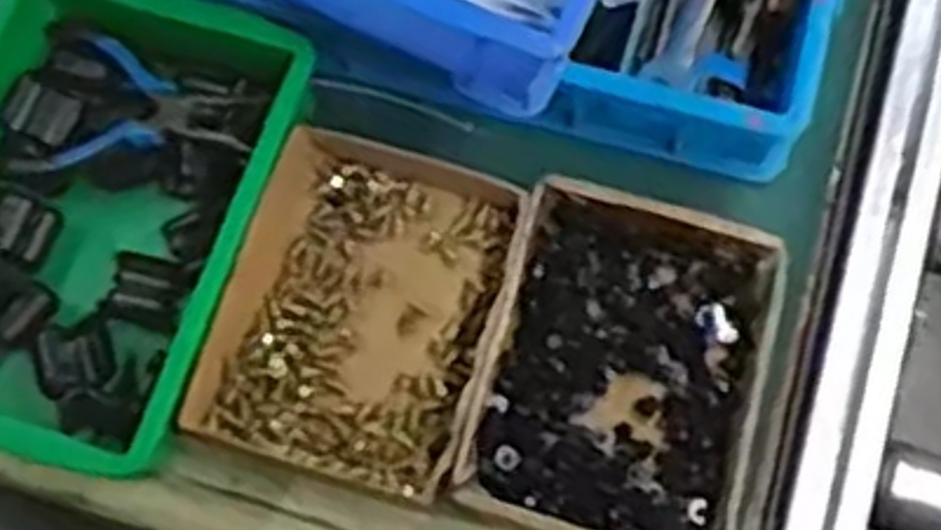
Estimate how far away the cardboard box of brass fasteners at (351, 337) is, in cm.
73.7
